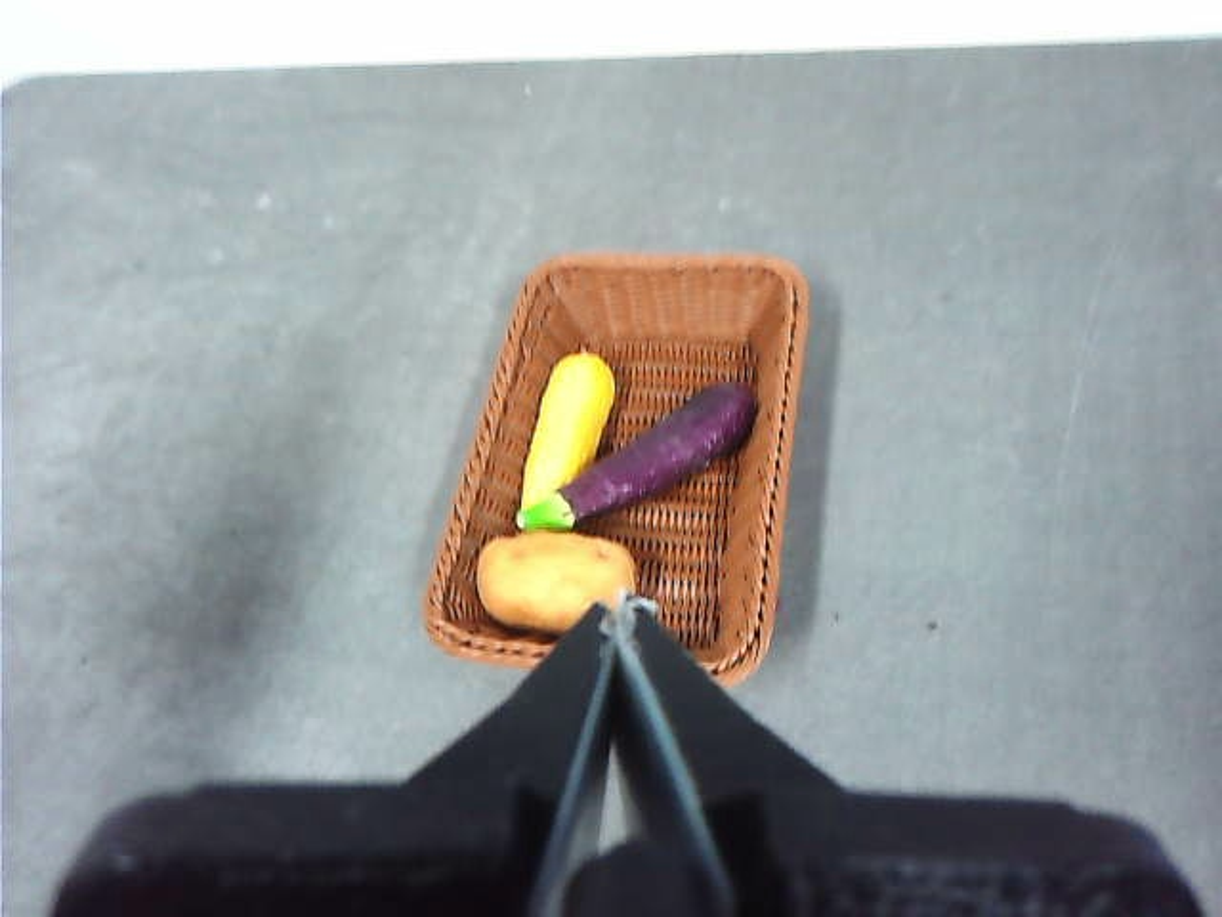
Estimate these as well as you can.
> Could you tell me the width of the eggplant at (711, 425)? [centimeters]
About 3.3 centimeters
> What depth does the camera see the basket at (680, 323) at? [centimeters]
About 60.7 centimeters
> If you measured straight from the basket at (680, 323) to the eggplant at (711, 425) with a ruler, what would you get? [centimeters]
About 11.0 centimeters
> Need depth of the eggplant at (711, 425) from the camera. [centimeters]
About 52.8 centimeters
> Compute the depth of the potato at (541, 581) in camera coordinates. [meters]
About 0.474 meters
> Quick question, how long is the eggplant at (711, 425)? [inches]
About 6.0 inches
